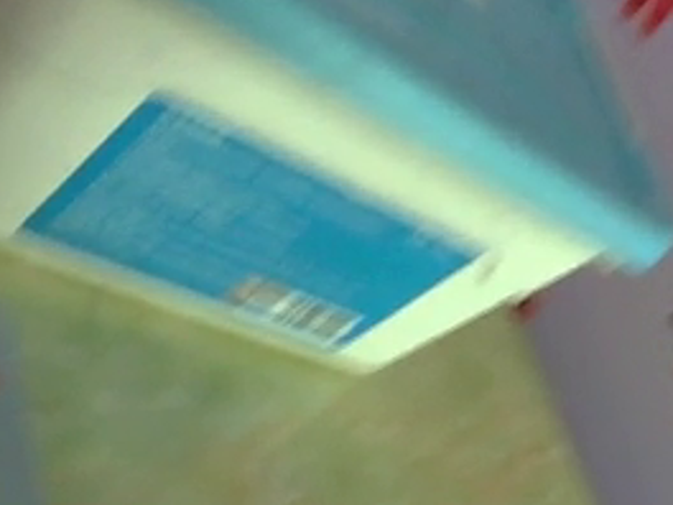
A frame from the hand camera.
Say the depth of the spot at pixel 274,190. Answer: roughly 40.3cm
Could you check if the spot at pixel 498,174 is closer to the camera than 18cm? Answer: no
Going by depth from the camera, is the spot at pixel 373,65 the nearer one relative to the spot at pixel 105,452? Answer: yes
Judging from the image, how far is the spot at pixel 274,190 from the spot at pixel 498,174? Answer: roughly 8.9cm
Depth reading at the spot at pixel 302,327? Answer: roughly 49.6cm
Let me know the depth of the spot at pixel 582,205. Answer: roughly 41.2cm
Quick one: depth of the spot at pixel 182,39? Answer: roughly 32.5cm
